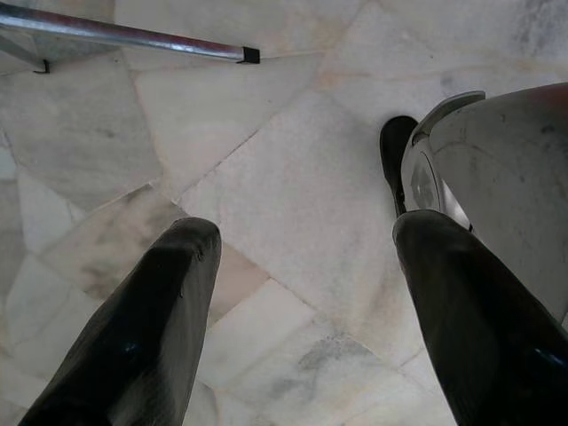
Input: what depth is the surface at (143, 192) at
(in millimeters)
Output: 683 mm.
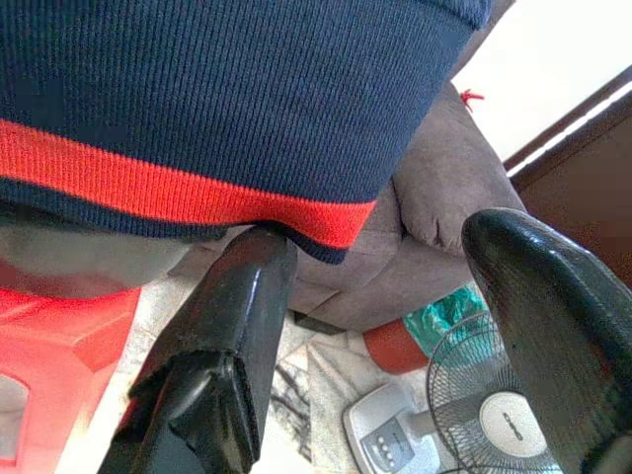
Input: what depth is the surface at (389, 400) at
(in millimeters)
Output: 923 mm.
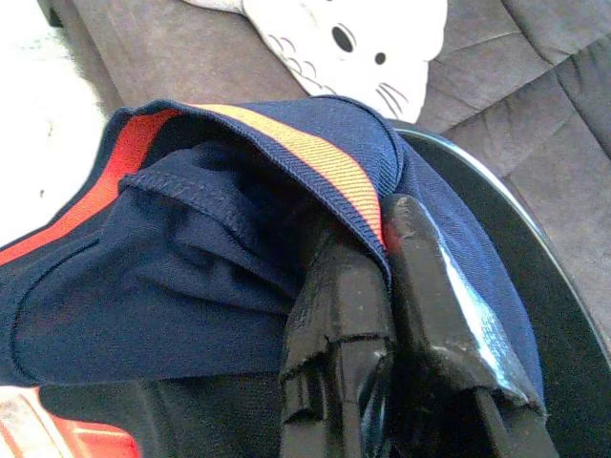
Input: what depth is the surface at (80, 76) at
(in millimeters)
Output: 960 mm.
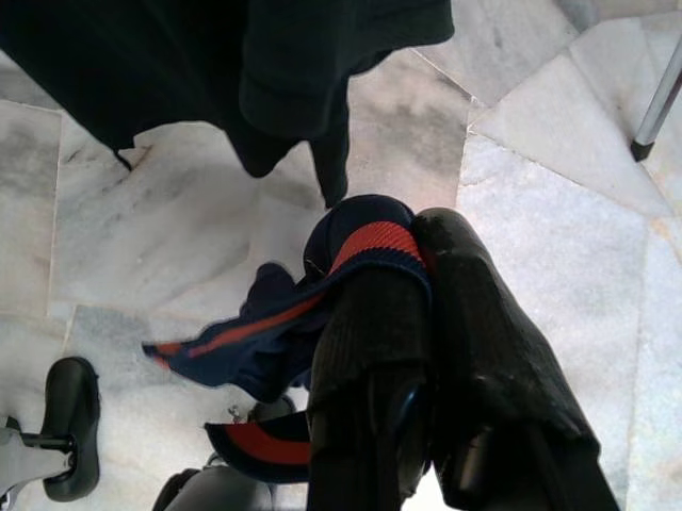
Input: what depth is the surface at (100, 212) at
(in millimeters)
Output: 671 mm.
